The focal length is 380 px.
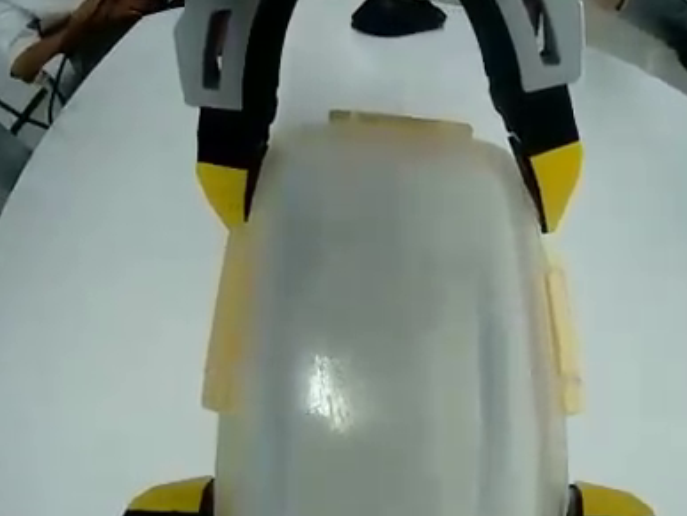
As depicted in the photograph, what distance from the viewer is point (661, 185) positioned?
254mm

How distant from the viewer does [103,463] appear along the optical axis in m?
0.14

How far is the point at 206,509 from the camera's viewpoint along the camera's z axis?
0.256ft

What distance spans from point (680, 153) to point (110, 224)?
0.55m

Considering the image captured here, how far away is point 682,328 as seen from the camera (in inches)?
7.29

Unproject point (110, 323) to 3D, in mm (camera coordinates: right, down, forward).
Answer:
(-135, 33, 183)

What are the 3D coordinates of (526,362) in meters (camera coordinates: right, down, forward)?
(0.071, 0.040, 0.128)

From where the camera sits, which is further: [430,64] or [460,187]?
[430,64]

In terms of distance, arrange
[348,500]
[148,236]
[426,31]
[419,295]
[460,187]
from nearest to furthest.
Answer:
[348,500]
[419,295]
[460,187]
[148,236]
[426,31]

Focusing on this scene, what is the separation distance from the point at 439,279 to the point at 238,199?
0.09m

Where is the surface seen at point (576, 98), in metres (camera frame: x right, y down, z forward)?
(0.227, -0.171, 0.301)

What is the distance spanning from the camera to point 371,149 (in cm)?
17.1

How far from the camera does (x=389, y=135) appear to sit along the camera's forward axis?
0.17m

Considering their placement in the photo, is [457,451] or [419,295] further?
[419,295]

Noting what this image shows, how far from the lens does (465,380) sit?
0.13 metres

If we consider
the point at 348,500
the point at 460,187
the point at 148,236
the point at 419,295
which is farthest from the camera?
the point at 148,236

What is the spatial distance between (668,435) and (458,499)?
17.5 cm

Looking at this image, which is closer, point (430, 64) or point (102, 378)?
point (102, 378)

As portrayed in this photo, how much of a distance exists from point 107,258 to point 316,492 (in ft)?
0.62

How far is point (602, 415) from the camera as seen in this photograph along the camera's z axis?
0.16 meters

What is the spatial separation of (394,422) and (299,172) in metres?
0.11

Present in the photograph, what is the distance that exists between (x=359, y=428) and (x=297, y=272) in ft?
0.21

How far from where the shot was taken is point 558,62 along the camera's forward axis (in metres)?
0.09
